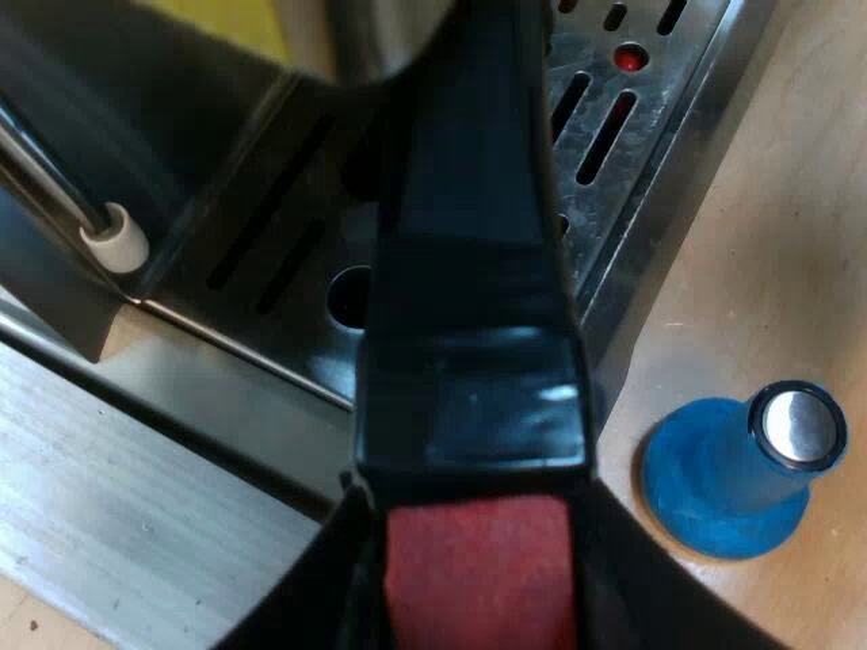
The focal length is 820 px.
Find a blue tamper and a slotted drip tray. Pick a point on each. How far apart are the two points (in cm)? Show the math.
Blue tamper: at (725, 474), depth ≈ 22.6 cm
Slotted drip tray: at (636, 136), depth ≈ 24.7 cm
Gap across the image ≈ 10.0 cm
Depth gap = 24.7 - 22.6 = 2.1 cm
Straight-line distance = √(gap across the image² + depth gap²) = √(10.0² + 2.1²) = 10.2 cm
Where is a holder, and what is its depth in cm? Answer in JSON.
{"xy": [466, 259], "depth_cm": 9.3}
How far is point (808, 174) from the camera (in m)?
0.307
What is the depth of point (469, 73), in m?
0.101
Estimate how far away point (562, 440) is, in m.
0.088
